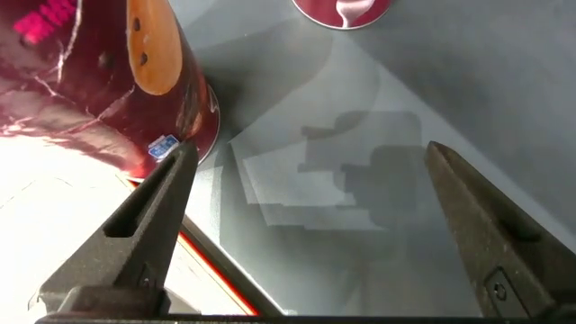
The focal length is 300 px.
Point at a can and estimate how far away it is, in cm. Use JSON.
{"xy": [345, 14], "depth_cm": 16.7}
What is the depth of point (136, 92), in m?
0.086
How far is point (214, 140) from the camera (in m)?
0.160
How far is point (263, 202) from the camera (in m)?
0.157
